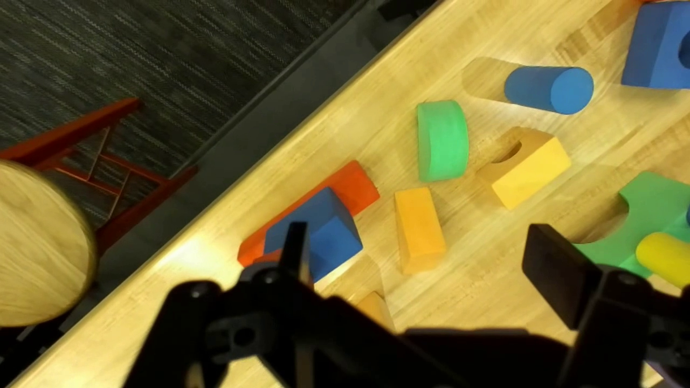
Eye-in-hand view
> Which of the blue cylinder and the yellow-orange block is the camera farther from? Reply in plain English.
Measured from the camera, the farther of the blue cylinder and the yellow-orange block is the yellow-orange block.
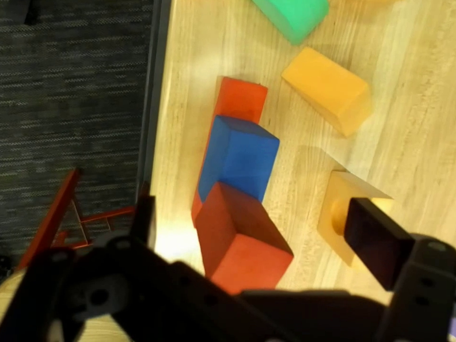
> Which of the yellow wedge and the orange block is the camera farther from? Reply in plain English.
Measured from the camera, the farther of the yellow wedge and the orange block is the yellow wedge.
